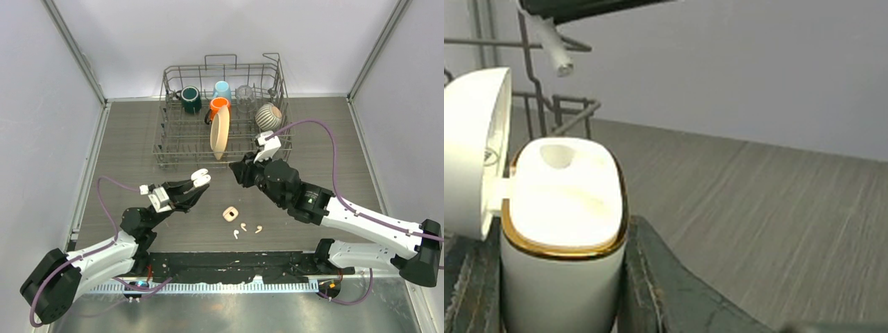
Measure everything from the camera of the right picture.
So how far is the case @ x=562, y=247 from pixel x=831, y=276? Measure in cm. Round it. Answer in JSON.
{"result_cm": 49}
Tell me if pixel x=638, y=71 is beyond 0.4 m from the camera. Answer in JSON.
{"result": true}
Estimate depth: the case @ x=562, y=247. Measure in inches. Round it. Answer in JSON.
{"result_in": 4}
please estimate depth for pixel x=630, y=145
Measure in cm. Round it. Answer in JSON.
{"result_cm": 82}
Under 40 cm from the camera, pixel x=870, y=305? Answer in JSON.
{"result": false}
